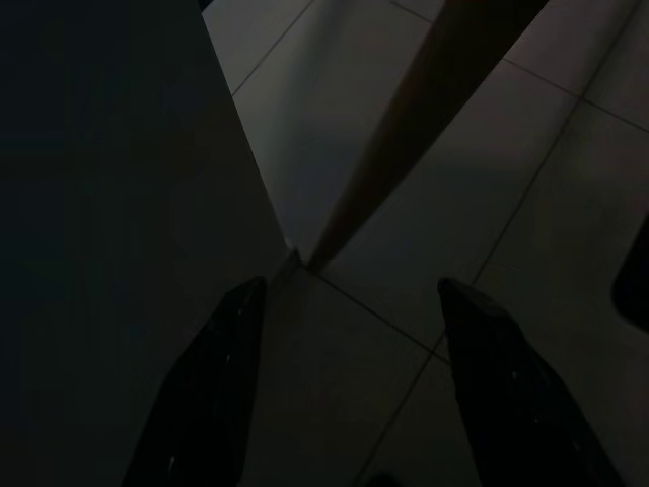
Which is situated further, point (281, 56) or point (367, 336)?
point (281, 56)

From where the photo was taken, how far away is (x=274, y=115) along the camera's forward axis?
0.827 metres

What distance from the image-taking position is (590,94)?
32.78 inches

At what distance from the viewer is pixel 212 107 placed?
279 millimetres

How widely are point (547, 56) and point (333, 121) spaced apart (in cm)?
48.3

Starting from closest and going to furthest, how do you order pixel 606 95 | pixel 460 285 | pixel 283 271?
pixel 460 285, pixel 283 271, pixel 606 95

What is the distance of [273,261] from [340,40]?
542mm

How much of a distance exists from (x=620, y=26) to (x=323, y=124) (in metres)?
0.680

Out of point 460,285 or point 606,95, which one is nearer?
point 460,285

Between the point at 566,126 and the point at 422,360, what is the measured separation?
561 mm

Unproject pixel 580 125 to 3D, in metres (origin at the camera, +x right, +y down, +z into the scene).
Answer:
(0.521, -0.243, 0.818)

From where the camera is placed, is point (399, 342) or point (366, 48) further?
point (366, 48)

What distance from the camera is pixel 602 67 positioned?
33.30 inches

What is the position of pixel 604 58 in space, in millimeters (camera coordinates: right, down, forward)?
(593, -395, 851)

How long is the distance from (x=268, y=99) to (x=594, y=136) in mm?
669

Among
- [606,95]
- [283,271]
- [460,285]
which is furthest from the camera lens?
[606,95]

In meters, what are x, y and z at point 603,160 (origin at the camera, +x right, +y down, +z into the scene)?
(0.556, -0.167, 0.801)

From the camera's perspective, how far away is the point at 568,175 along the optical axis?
79.4cm

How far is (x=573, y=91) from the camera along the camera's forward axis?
83.4 cm

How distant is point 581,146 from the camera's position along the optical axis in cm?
80.8

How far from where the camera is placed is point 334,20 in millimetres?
877

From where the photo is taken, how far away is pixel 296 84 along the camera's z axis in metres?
0.842
